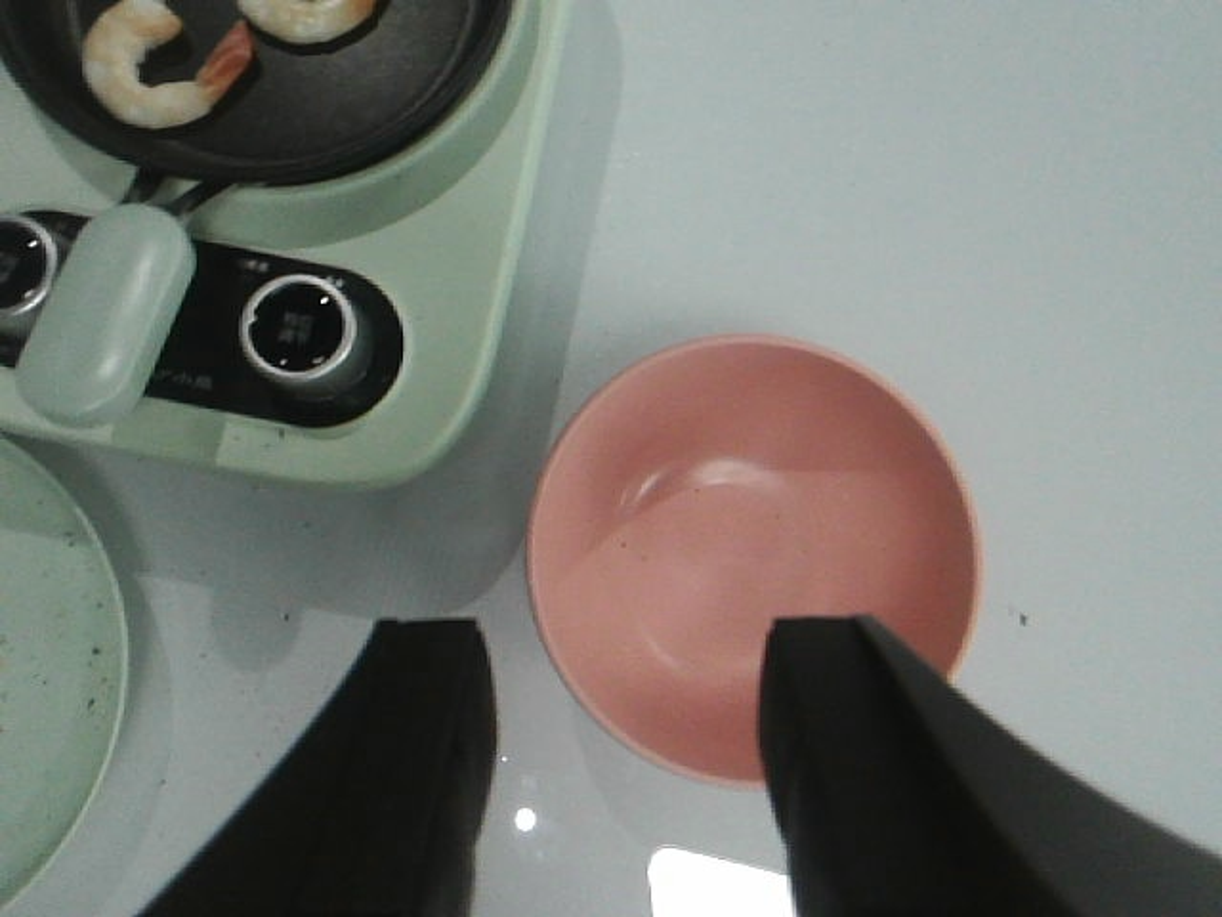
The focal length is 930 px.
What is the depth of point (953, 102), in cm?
38.3
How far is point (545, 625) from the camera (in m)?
0.274
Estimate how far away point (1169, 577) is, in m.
0.345
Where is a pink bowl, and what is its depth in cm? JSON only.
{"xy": [745, 482], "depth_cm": 32.5}
